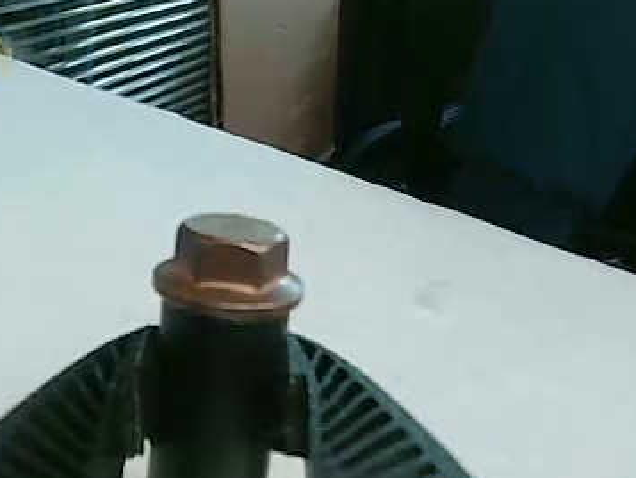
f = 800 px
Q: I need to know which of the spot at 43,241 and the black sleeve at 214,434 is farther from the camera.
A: spot at 43,241
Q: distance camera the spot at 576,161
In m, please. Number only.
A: 0.509
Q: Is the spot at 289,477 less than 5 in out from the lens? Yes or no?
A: no
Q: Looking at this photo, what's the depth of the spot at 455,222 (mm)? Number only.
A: 494
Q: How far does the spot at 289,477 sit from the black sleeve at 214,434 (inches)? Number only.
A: 7.3
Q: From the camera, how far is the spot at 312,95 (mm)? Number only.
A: 1568
